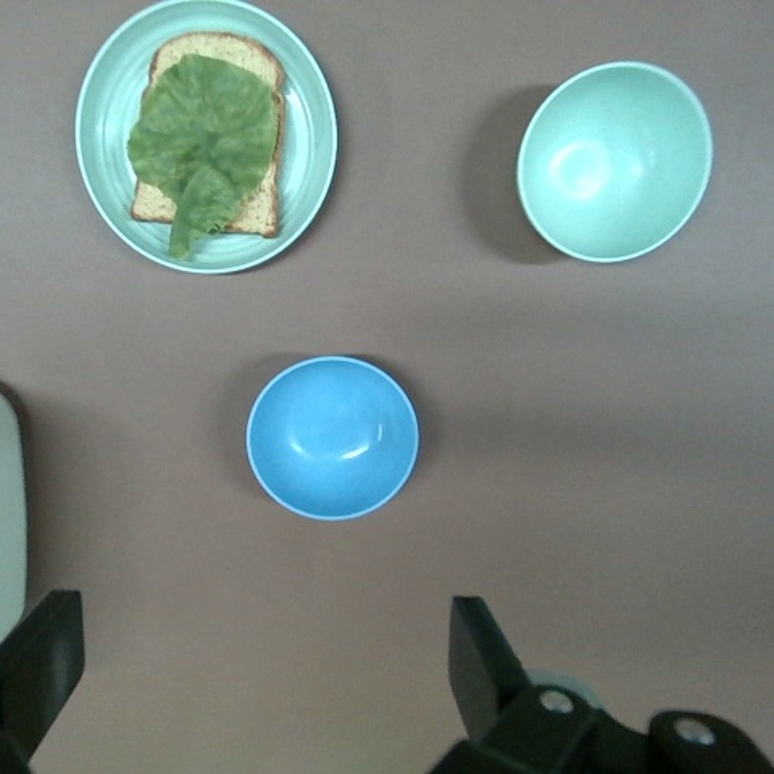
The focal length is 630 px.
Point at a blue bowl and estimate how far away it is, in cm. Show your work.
Pixel: (331, 426)
Opposite edges: (247, 438), (418, 438)
Apparent span = 418 − 247 = 171 px
Physical span ≈ 13.6 cm
Distance = focal length × physical span ÷ apparent span = 630 × 13.6 ÷ 171 = 50.1 cm
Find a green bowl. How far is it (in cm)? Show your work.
Pixel: (615, 160)
Opposite edges: (615, 63), (615, 260)
Apparent span = 260 − 63 = 197 px
Physical span ≈ 13.5 cm
Distance = focal length × physical span ÷ apparent span = 630 × 13.5 ÷ 197 = 43.2 cm
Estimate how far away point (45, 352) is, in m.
0.539
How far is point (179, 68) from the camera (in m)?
0.456
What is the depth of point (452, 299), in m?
0.519
